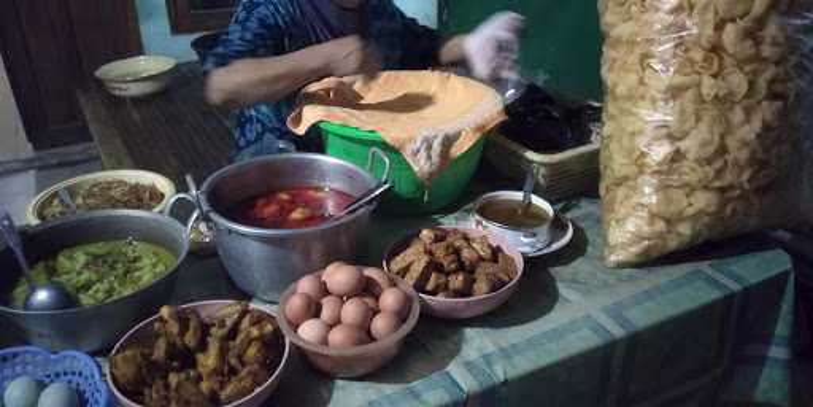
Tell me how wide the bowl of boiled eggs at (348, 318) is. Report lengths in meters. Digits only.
0.21
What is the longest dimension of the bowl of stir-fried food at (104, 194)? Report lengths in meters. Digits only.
0.30
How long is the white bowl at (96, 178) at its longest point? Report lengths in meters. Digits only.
0.29
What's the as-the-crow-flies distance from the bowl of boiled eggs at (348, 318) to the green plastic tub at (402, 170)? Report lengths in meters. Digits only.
0.41
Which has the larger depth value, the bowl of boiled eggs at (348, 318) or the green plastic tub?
green plastic tub
